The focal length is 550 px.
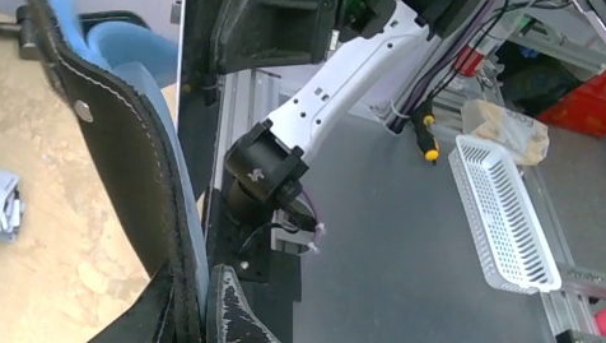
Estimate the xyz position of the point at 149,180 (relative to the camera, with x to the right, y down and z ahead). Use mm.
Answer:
(-37, 2, 127)

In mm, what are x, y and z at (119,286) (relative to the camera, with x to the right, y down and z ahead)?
(-205, 128, 587)

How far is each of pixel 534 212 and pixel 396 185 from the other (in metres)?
0.215

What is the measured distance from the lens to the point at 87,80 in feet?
0.417

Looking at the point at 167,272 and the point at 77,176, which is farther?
the point at 77,176

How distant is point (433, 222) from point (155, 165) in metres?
0.770

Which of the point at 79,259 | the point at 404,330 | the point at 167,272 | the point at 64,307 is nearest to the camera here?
the point at 167,272

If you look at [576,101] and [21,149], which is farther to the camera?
[576,101]

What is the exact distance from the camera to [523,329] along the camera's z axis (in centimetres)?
79.3

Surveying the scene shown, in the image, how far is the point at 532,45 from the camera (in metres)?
1.367

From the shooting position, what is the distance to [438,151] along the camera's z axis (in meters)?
0.928

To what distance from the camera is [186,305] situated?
0.338ft

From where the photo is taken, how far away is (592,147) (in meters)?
2.958

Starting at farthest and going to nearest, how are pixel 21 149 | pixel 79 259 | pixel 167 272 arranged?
pixel 21 149 → pixel 79 259 → pixel 167 272

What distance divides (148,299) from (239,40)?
0.361ft

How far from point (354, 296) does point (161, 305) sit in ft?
2.047

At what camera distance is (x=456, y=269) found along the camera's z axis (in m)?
0.810

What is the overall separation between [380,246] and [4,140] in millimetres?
516

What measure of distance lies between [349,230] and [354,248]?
0.094ft

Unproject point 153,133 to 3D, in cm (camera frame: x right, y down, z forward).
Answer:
(-3.3, -0.9, 11.9)

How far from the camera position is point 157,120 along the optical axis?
0.119 m

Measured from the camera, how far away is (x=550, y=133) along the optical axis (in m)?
2.897

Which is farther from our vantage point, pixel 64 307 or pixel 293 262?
pixel 293 262
